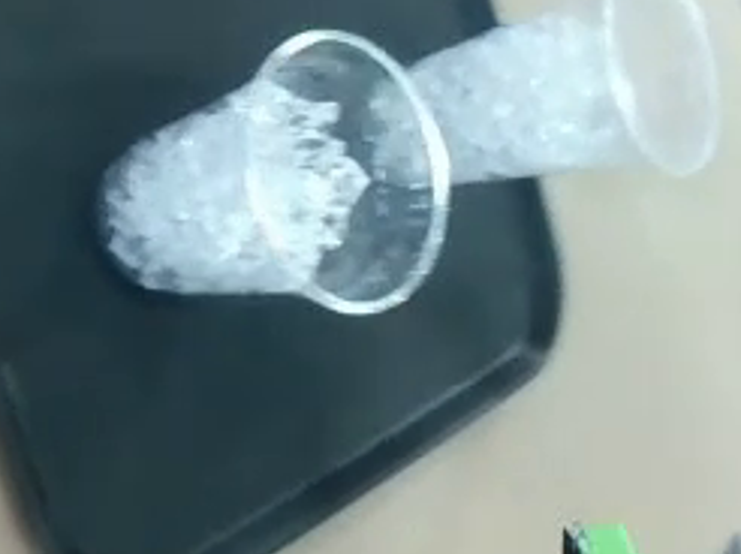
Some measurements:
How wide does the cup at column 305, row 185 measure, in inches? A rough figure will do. roughly 4 in
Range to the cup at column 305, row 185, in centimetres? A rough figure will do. Roughly 38 cm from the viewpoint.
